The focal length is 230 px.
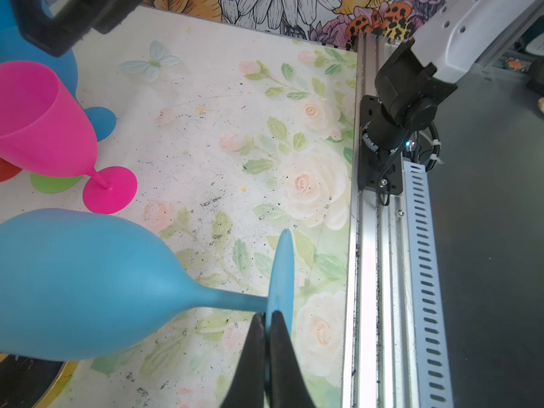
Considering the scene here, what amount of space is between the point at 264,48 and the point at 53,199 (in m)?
0.468

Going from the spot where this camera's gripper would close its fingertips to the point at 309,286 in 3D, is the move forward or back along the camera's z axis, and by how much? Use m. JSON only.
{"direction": "forward", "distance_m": 0.217}

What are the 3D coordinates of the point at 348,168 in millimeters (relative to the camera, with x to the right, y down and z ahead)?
(131, -57, 393)

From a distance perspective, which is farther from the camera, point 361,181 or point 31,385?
point 361,181

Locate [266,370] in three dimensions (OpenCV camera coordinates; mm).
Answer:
(-2, 46, 69)

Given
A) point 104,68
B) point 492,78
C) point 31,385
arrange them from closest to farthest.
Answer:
point 31,385, point 104,68, point 492,78

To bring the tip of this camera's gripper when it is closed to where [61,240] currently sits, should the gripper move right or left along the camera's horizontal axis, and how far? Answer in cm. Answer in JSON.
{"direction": "left", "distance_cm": 9.1}

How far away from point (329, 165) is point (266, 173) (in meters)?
0.110

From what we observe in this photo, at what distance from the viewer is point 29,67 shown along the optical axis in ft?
0.684

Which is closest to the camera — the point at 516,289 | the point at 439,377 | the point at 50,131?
the point at 50,131

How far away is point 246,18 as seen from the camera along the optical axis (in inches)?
22.71

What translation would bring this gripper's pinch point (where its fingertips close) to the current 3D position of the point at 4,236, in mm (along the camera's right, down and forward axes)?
(-115, -34, 3)

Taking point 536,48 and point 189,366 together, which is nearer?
point 189,366

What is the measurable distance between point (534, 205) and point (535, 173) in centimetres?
7.0

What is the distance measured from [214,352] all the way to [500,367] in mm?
353

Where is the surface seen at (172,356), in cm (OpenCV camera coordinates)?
(-11.5, 16.4, 26.8)

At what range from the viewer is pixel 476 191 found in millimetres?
396

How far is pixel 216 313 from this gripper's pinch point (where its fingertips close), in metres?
0.220

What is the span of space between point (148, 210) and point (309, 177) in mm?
252

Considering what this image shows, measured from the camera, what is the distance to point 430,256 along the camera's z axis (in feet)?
1.130

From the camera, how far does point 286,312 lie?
118mm

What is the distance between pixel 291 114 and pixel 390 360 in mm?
381

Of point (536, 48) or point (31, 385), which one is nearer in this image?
point (31, 385)

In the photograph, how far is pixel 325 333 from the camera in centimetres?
29.3

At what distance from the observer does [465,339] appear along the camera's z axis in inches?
12.02

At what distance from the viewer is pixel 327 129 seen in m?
0.422

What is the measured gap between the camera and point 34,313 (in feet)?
0.297
